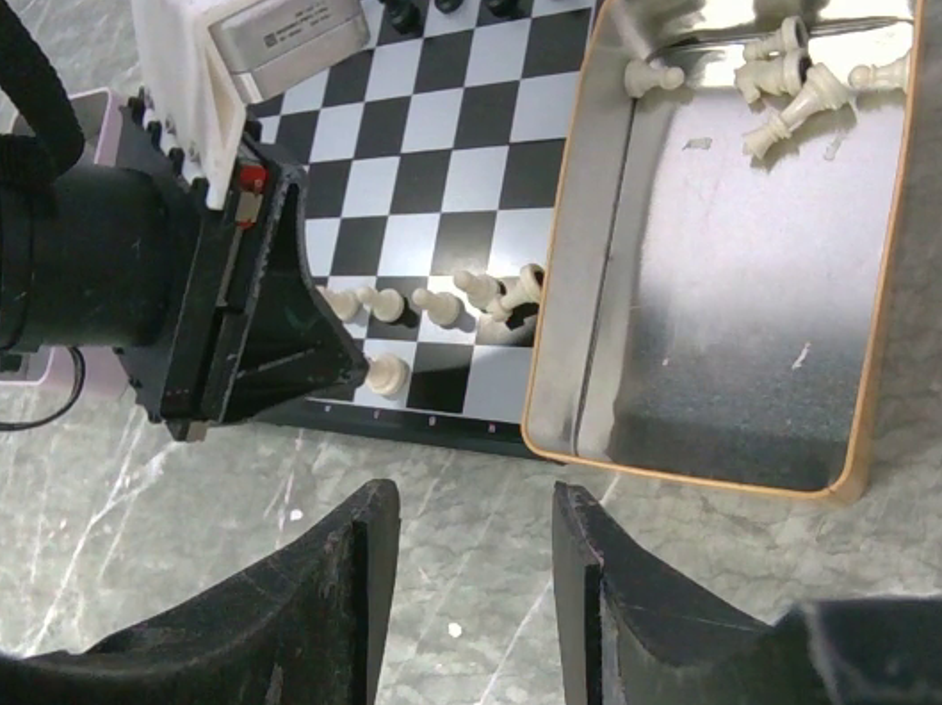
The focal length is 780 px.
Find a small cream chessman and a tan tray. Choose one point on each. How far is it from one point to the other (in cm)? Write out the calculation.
Small cream chessman: pixel (786, 41), depth: about 30.1 cm
Tan tray: pixel (713, 323), depth: about 31.0 cm
Gap across the image: about 11.3 cm
Depth gap = 31.0 - 30.1 = 0.9 cm
Distance = sqrt(gap across the image^2 + depth gap^2) = sqrt(11.3^2 + 0.9^2) = 11.3 cm
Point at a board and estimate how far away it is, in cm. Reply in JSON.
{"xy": [424, 130], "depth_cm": 38.5}
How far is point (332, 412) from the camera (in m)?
0.381
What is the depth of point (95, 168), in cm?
22.5
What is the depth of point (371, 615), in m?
0.125
